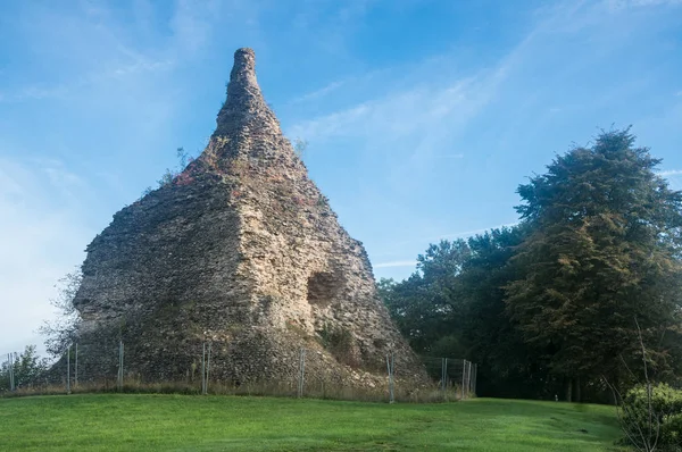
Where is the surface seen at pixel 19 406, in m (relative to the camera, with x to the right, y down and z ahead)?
(-9.71, 5.45, 19.70)

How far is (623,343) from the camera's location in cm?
2838

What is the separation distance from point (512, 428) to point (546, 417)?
16.7 ft

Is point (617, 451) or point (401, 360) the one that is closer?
point (617, 451)

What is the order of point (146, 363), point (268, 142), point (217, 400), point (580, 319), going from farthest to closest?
point (268, 142), point (580, 319), point (146, 363), point (217, 400)

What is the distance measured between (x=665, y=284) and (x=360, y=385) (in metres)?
14.1

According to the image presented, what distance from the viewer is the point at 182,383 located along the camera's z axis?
73.8 feet

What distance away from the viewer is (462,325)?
41.6m

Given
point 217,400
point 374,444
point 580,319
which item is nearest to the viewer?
point 374,444

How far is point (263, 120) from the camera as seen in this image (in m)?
36.0

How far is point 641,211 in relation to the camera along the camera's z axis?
104ft

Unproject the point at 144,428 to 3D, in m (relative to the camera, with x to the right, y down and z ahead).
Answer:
(-4.27, 4.42, 14.18)

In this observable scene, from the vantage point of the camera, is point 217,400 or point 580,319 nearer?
point 217,400

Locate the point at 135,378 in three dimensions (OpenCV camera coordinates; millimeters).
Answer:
(-7708, 5744, 24469)

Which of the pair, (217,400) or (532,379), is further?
(532,379)

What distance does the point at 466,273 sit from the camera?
39250 mm

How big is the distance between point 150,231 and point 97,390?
10654 mm

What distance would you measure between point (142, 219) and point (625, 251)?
76.8 ft

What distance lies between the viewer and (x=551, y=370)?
103 ft

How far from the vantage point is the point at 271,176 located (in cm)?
3341

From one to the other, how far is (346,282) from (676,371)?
50.7ft

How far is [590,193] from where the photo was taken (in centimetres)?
3244

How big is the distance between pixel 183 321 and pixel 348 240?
11.2 m
